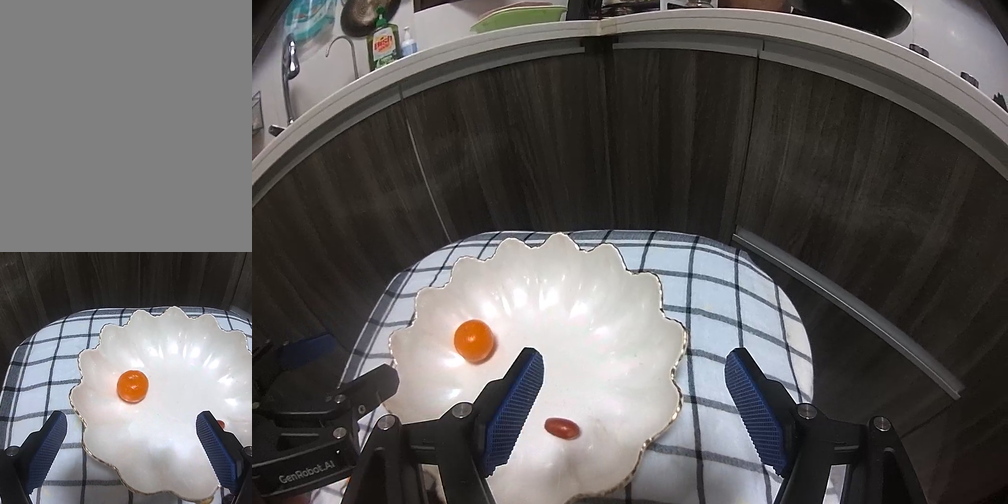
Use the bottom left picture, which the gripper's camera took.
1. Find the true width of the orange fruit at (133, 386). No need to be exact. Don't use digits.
four centimetres
